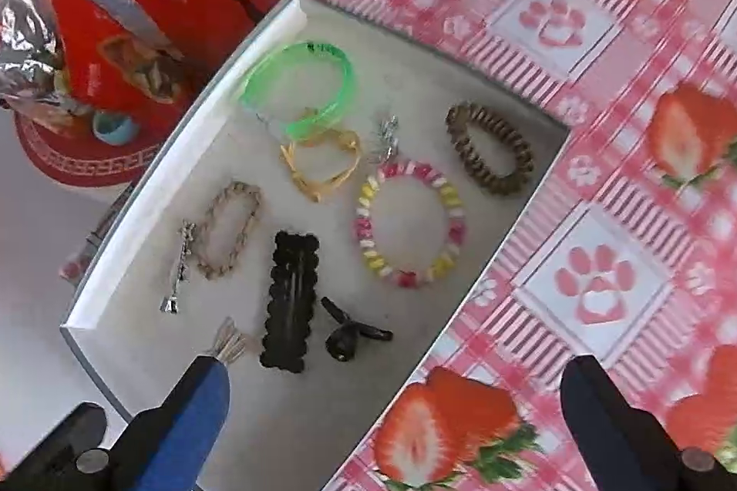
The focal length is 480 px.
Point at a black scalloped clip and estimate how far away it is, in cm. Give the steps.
Location: (296, 255)
Opposite edges: (282, 369), (300, 234)
Size in the image = √((300 − 282)² + (369 − 234)²) = 136 px
Physical size ≈ 8.0 cm
Depth = focal length × physical size / size in the image = 480 × 8.0 / 136 = 28.2 cm
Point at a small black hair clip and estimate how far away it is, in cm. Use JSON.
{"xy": [343, 342], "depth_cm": 25.8}
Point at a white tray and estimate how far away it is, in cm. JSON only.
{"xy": [291, 429], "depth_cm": 26.1}
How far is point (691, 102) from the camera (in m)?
0.261
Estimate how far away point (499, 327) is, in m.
0.258
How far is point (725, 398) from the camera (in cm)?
22.1
